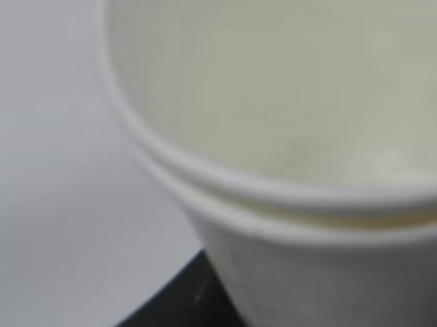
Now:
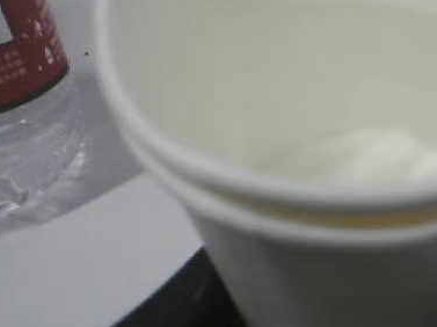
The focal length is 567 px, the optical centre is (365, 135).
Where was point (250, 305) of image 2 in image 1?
on the gripper
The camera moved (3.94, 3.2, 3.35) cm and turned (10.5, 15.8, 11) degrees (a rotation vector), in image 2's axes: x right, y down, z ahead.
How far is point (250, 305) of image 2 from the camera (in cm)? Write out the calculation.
In image 1: it moves with the camera, so can't triangulate
Estimated depth: about 9.5 cm
